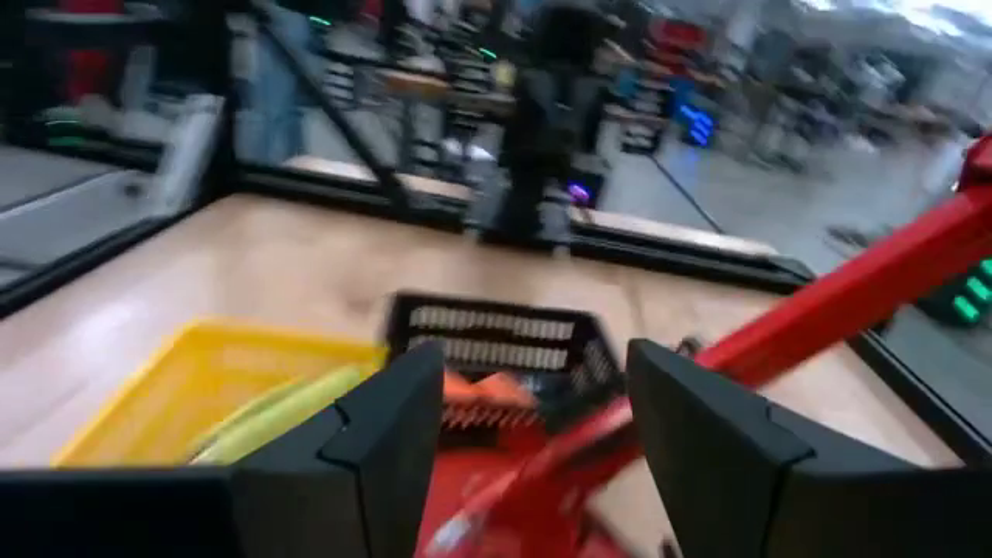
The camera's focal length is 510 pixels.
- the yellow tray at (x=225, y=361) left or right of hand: left
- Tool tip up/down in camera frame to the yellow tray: down
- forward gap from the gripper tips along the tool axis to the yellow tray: 6.3 inches
